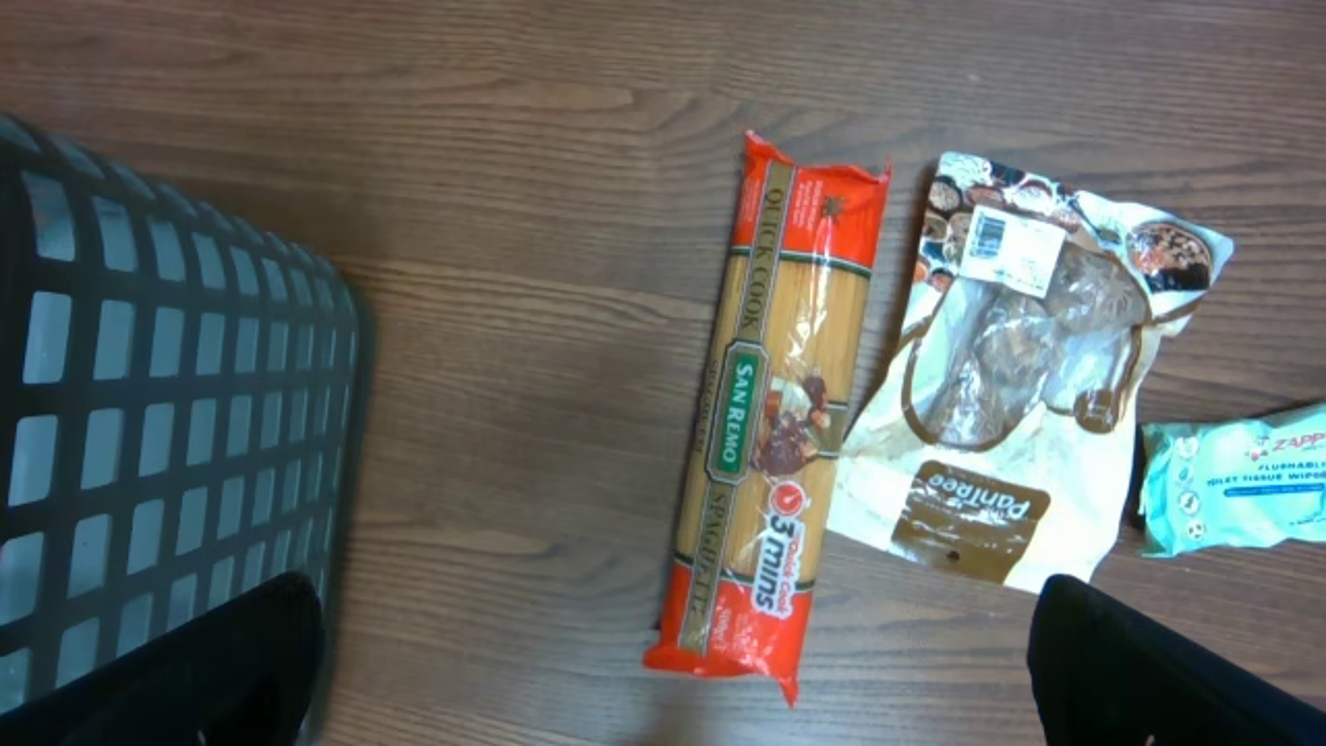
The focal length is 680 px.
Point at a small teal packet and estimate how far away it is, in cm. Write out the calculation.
Position in the image: (1235, 473)
Edges: (1229, 424), (1242, 546)
Size in the image = sqrt((1242 - 1229)^2 + (546 - 424)^2) = 123 px
True size: about 6.5 cm
Depth = focal length * true size / size in the image = 680 * 6.5 / 123 = 35.9 cm
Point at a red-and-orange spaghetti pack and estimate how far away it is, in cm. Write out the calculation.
Position in the image: (771, 421)
Edges: (720, 677), (819, 169)
Size in the image = sqrt((819 - 720)^2 + (677 - 169)^2) = 518 px
True size: about 28.7 cm
Depth = focal length * true size / size in the image = 680 * 28.7 / 518 = 37.7 cm
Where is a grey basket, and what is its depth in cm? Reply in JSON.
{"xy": [181, 324], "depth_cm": 24.3}
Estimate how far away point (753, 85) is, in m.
0.41
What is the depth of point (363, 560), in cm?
43.6
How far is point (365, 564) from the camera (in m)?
0.43
